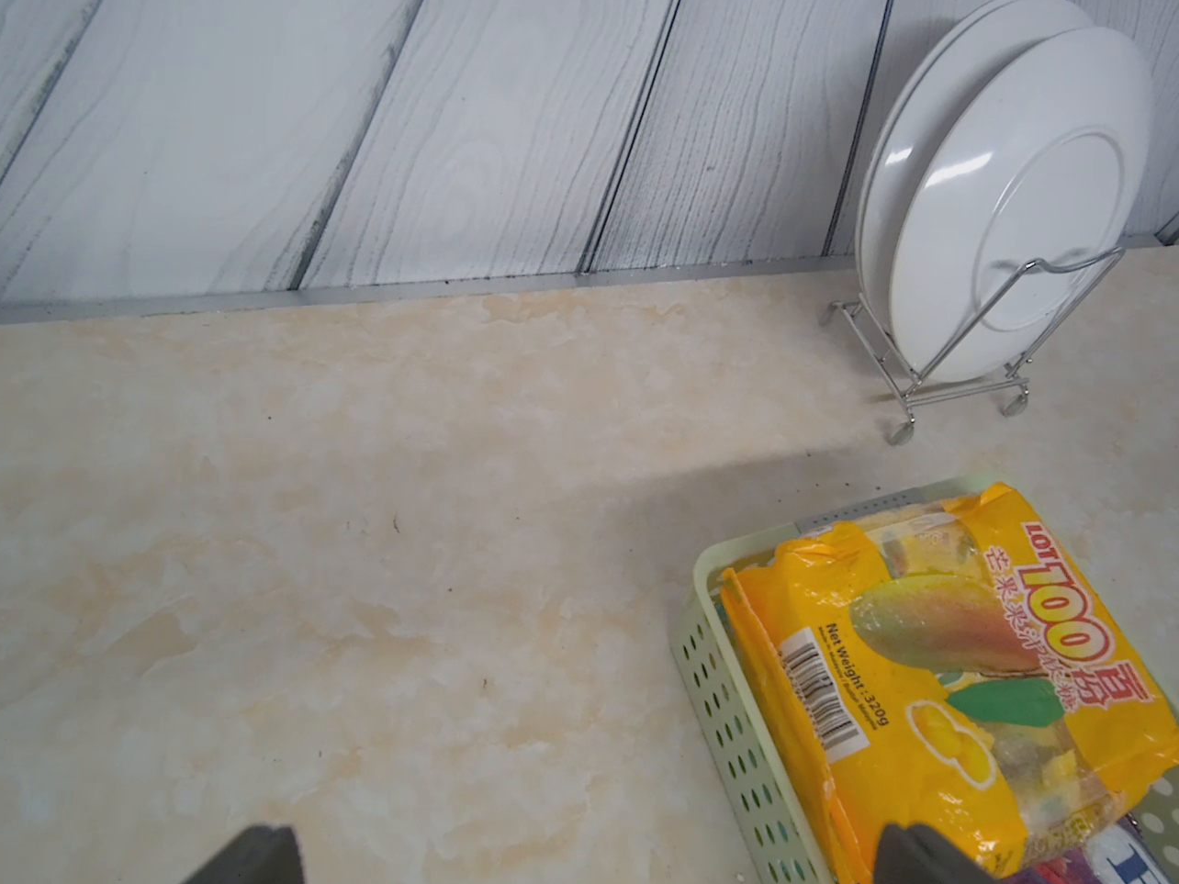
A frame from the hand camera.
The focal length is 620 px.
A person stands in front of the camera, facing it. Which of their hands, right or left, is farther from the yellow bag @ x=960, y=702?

right

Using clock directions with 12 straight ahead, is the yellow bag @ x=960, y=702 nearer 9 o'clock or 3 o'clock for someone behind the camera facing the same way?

3 o'clock

